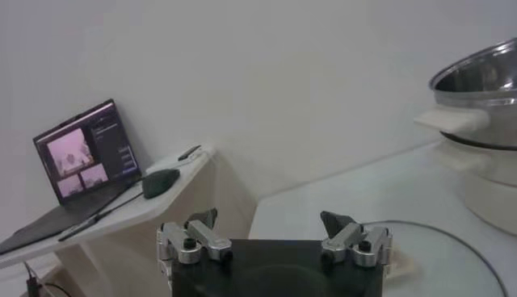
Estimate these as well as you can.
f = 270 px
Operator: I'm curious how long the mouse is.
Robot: About 0.09 meters
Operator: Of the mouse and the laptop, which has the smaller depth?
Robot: The mouse
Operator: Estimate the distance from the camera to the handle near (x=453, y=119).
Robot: About 0.33 meters
